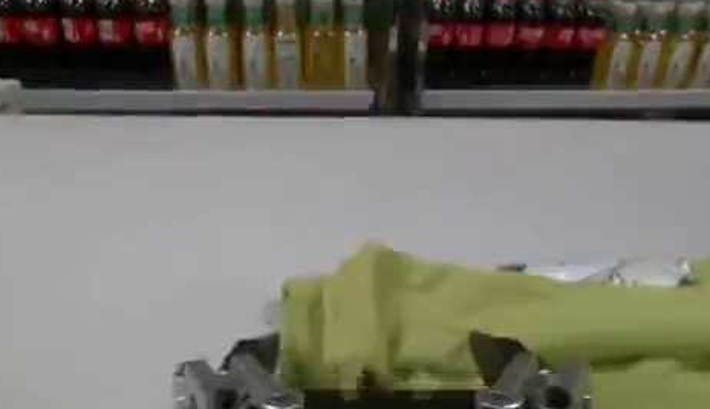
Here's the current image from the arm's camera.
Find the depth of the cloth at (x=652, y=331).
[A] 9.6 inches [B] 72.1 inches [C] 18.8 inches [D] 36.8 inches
A
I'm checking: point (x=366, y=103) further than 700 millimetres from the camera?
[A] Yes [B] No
A
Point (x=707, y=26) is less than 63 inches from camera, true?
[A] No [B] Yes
B
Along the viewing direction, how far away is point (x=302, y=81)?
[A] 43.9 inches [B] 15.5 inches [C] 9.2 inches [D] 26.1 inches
A
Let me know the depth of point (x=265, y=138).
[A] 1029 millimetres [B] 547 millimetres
B
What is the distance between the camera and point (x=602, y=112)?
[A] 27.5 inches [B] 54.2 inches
B
